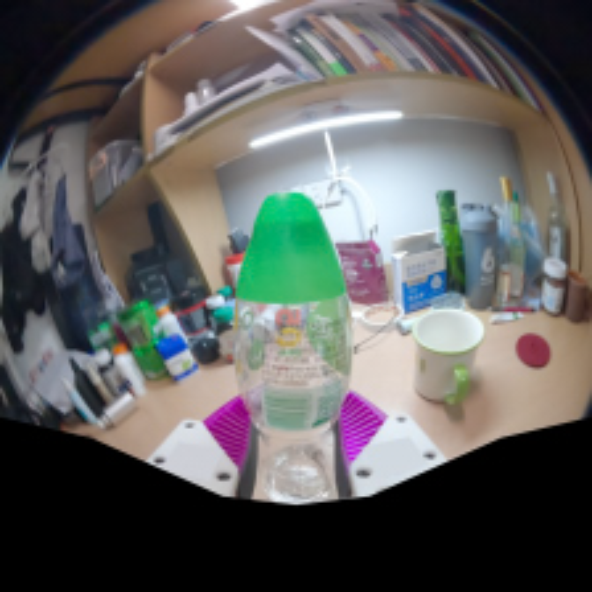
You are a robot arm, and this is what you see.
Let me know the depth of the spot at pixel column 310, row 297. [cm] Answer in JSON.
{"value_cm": 8.6}
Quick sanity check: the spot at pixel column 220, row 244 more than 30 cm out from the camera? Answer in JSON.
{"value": true}
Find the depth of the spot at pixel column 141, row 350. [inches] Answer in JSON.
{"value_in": 15.9}
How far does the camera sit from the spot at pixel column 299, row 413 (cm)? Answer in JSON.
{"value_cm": 9.1}
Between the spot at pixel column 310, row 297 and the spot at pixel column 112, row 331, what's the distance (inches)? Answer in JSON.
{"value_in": 24.1}
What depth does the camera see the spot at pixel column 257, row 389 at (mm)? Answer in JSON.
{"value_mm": 92}
